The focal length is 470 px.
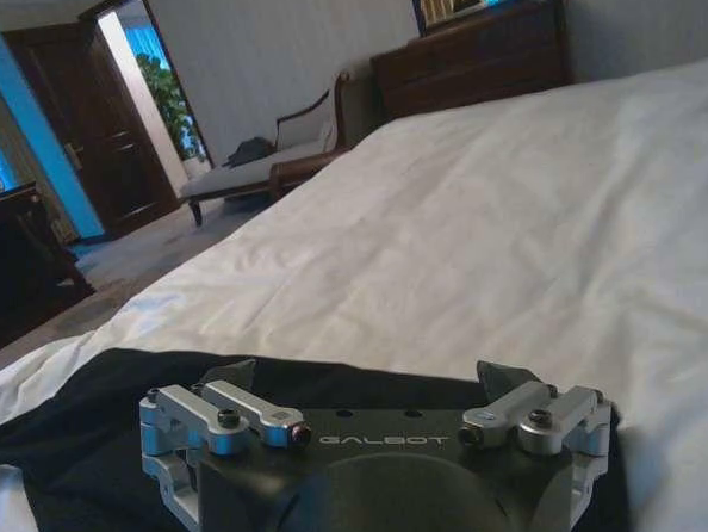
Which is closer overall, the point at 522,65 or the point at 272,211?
the point at 272,211

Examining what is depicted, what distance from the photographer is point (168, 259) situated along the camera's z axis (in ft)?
11.211

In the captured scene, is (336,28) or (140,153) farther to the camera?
(140,153)

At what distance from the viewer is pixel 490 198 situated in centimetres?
68.5

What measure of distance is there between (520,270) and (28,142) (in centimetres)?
509.6

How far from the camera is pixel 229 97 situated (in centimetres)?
417.3

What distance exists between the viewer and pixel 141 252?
3.863 m

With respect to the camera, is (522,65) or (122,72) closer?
(522,65)

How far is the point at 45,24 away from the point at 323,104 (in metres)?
2.713

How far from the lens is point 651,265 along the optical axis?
43.5cm

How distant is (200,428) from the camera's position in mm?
126

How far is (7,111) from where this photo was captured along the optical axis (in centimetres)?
412.3

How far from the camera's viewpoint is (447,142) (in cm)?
108.8

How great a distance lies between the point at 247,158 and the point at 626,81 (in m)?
3.241

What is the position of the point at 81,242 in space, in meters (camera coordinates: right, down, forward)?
(-2.847, -0.243, 4.801)

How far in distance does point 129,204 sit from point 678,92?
4908mm

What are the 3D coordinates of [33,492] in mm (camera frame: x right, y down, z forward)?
(-274, 194, 393)

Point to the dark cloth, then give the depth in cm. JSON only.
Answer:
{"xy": [78, 431], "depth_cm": 42.3}
